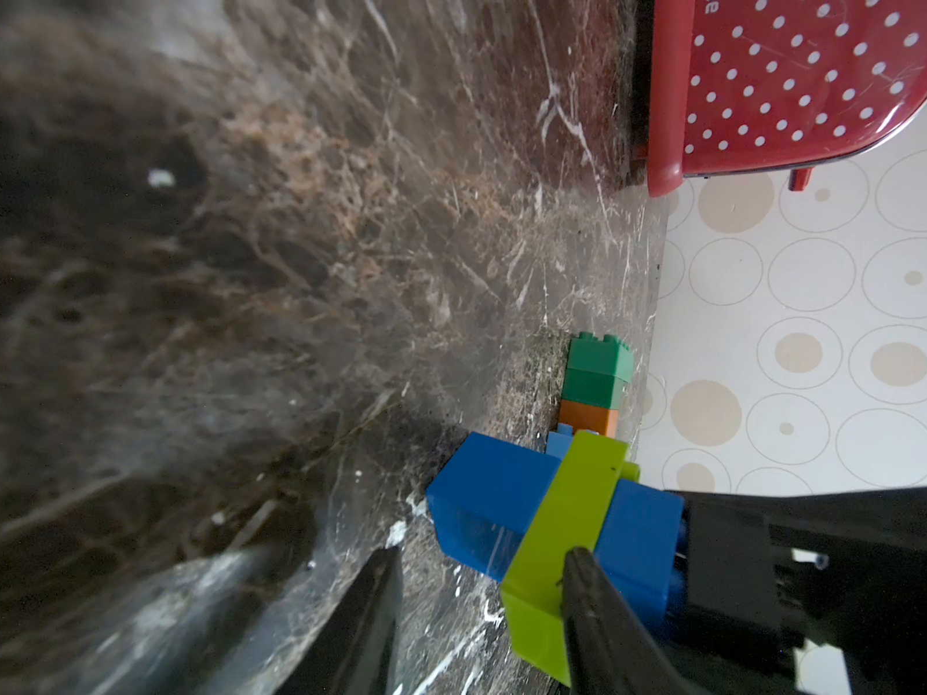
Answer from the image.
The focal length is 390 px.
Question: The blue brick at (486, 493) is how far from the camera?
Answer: Depth: 0.130 m.

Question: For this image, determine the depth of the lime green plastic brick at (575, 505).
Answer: Approximately 0.119 m.

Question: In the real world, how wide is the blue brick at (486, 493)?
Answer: I'd estimate 0.035 m.

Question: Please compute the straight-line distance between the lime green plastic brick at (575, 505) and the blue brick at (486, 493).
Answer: Estimated: 0.029 m.

